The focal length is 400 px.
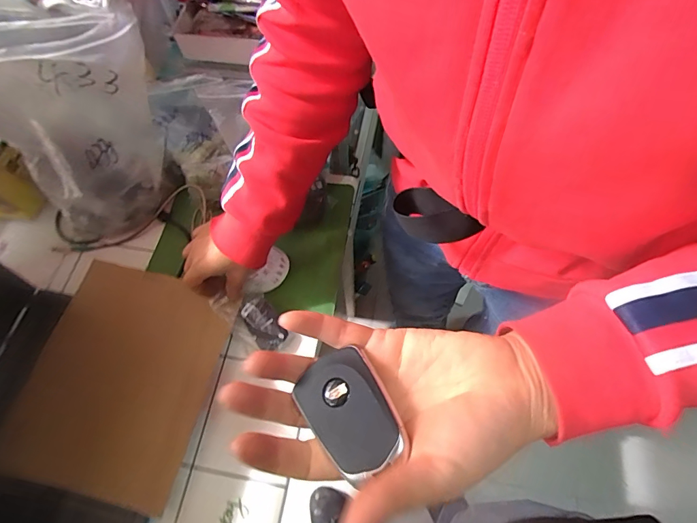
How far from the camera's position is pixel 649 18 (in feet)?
0.418

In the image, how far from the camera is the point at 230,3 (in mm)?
431

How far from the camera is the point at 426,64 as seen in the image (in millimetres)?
177

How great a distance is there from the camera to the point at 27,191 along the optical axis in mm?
517

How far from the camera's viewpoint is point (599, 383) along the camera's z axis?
0.589 feet

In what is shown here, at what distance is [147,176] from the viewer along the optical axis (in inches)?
20.23

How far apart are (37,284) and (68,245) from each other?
0.062 m

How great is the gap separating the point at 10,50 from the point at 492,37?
370 millimetres

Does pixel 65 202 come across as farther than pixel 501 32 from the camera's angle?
Yes

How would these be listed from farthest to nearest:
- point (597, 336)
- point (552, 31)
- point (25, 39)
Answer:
1. point (25, 39)
2. point (597, 336)
3. point (552, 31)

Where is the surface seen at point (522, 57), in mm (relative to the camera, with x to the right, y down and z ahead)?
(67, -78, 153)

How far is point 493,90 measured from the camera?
169 millimetres

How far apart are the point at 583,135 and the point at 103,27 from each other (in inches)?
15.44

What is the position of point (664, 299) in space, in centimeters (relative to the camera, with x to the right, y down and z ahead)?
(14.3, 1.7, 18.0)

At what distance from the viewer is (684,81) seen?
0.424 ft

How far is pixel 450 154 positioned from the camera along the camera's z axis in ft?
0.695

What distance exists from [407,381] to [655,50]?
0.166 meters

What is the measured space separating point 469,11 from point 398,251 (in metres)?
0.398

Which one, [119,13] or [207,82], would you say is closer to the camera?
[119,13]

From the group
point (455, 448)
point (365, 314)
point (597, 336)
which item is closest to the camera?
point (455, 448)

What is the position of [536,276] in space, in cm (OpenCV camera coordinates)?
(16.7, 1.3, 35.2)

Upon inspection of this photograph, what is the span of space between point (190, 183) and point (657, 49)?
1.609ft
